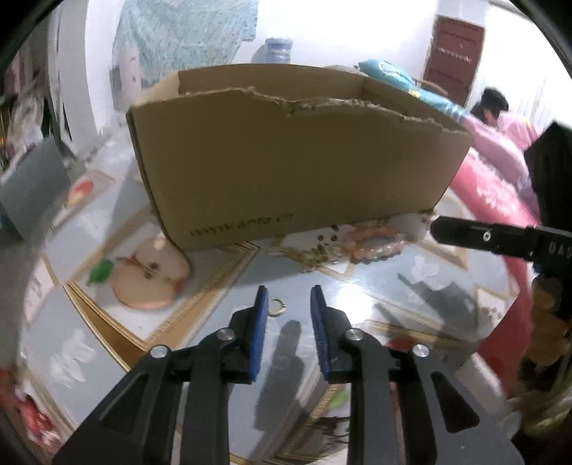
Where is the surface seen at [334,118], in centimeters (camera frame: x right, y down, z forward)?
(2.7, -6.9, 10.7)

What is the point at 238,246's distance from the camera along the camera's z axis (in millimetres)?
168

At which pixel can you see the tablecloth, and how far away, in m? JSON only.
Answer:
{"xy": [358, 286], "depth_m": 0.155}

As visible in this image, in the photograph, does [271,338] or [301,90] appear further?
[301,90]

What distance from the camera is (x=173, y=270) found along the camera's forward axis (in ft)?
0.483

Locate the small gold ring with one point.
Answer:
(277, 307)

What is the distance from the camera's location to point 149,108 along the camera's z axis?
71mm

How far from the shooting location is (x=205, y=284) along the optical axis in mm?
143

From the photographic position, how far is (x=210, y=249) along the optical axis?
16.3 cm

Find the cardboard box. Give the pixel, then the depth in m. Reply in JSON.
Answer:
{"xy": [286, 172], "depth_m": 0.127}

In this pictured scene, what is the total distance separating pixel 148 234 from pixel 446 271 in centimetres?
28.1

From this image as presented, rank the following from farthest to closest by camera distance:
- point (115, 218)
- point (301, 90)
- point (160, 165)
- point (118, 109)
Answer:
1. point (118, 109)
2. point (301, 90)
3. point (115, 218)
4. point (160, 165)

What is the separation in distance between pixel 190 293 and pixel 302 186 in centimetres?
10.5

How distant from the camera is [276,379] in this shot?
0.357 ft

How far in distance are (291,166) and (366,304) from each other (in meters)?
0.107

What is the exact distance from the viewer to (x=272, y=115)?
0.310 ft

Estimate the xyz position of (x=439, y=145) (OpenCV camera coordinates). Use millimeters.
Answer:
(139, -87, 150)

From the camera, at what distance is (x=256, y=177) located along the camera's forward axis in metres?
0.122

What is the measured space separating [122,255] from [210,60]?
6.953ft

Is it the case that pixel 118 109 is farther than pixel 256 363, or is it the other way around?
pixel 118 109
